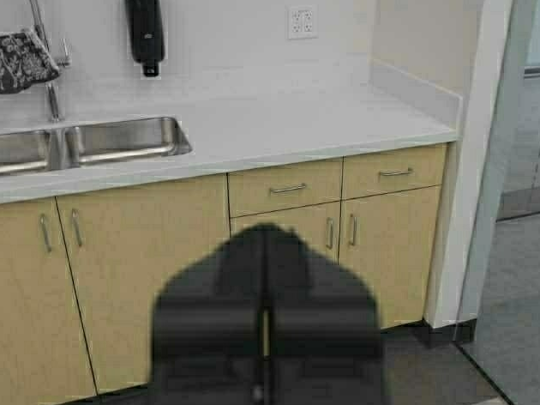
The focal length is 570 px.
(1) Is pixel (109, 353) nearer to the point the photo was taken from than pixel (240, 55)?
Solution: Yes
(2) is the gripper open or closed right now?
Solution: It looks closed or very nearly so, with just a thin gap showing between the two dark halves.
(3) Report the depth value at the cloth seen at (22, 60). Give it in centimetres. Roughly is fine. Say it as you would aloud.
Solution: One hundred sixty-two centimetres
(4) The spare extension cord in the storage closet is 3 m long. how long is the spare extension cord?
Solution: The spare extension cord is 3 m long.
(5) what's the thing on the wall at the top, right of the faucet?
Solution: It's a black wall-mounted unit that looks like a soap dispenser.
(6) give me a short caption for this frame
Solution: Kitchenette counter with wooden cabinets
(7) Let me know the depth of pixel (420, 147). Give it in centimetres. Roughly is fine. Say it as you would aloud.
Solution: One hundred sixty-one centimetres
